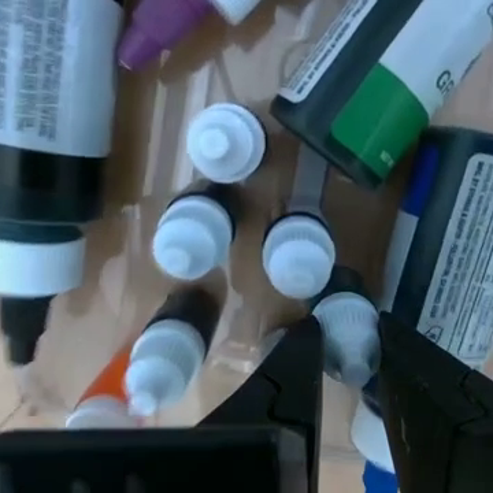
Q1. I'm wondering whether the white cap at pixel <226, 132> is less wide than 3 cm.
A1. Yes

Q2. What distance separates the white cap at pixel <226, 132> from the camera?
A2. 9.7 cm or so.

